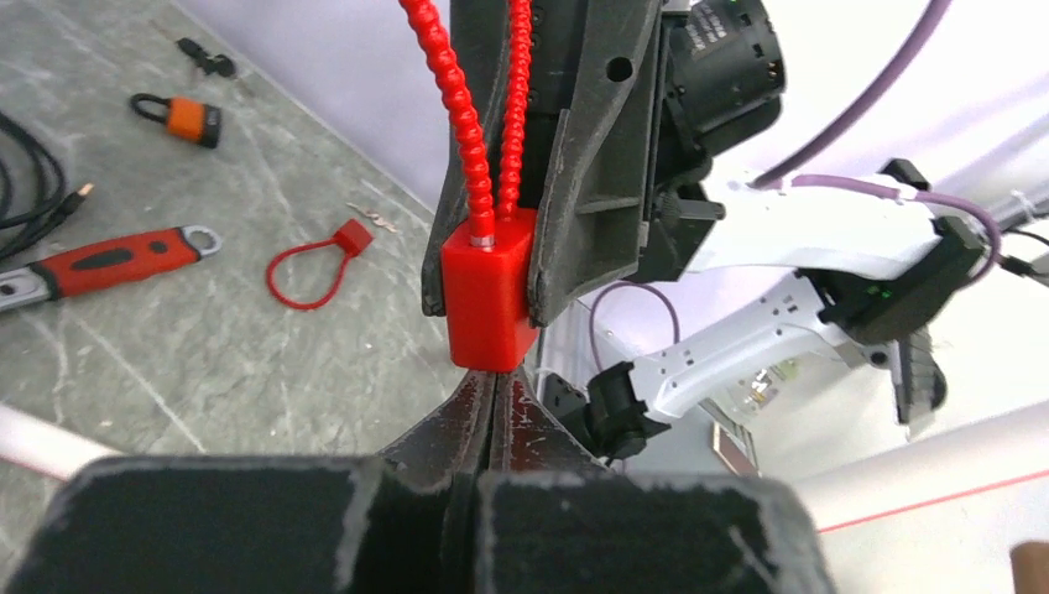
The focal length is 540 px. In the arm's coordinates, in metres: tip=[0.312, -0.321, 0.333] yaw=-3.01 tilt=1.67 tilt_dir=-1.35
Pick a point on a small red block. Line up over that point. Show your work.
Small red block: pixel (492, 334)
Where the gripper would land: below the picture
Error right in the picture ~ -0.018 m
Error up in the picture ~ -0.014 m (measured parallel to the ground, though from here the point appears above the landing spot)
Picture right, in the arm's axes = (cos(yaw), sin(yaw)) = (cos(-3.01), sin(-3.01)) = (-0.991, -0.131)
Picture up, in the arm's axes = (-sin(yaw), cos(yaw)) = (0.131, -0.991)
Move = error right * picture right + error up * picture up = -0.018 * (-0.991, -0.131) + (-0.014) * (0.131, -0.991) = (0.016, 0.016) m
New position = tip + move = (0.312, -0.321) + (0.016, 0.016) = (0.328, -0.305) m
Length of the move = sqrt(0.016**2 + 0.016**2) = 0.023 m
Lined up already (within 0.02 m)? 0.023 >= 0.02, so no
